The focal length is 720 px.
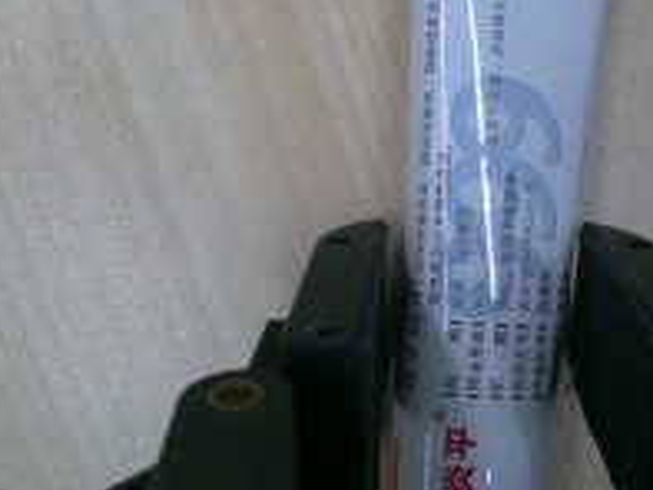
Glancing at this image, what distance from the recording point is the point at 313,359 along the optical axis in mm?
69

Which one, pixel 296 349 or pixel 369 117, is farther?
pixel 369 117

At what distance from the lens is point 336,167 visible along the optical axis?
11.1cm

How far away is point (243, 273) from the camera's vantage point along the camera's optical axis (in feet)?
0.369

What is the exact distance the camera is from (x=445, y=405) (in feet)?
0.307

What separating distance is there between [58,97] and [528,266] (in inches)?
2.90

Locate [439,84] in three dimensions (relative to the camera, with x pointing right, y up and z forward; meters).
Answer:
(0.015, 0.021, 0.095)

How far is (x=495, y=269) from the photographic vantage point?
0.093 meters

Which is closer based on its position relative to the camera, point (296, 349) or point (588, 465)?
point (296, 349)

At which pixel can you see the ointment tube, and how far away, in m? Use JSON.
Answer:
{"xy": [505, 240], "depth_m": 0.093}

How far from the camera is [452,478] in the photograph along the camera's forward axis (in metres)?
0.093

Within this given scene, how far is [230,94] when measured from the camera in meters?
0.111

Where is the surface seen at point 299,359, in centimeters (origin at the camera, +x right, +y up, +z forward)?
(-0.2, -1.1, 6.9)

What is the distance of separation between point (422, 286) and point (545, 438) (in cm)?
2.5

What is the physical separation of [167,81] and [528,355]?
0.067 m

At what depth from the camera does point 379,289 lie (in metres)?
0.090

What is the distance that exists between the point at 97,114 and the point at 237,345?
0.041m
